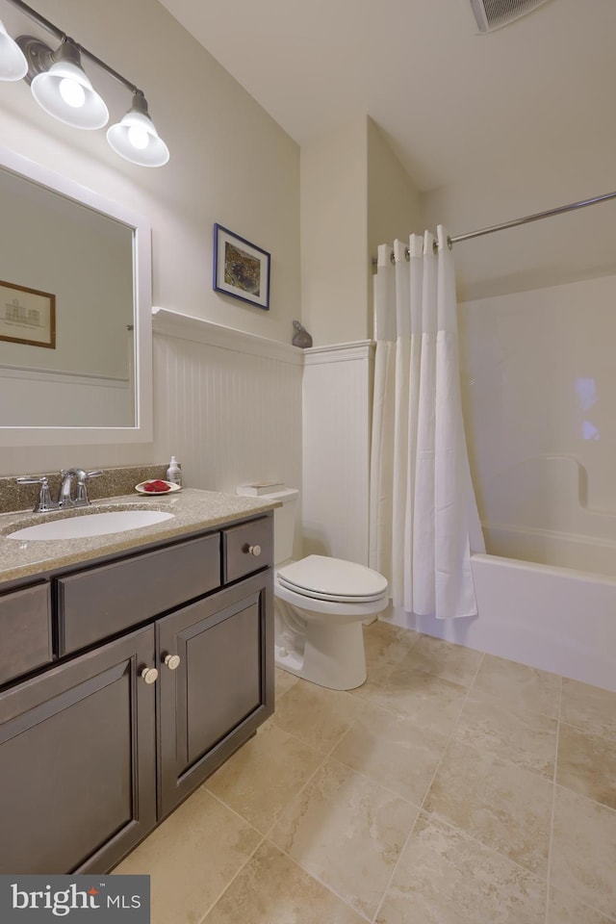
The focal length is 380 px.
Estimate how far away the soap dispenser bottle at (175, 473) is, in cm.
144.7
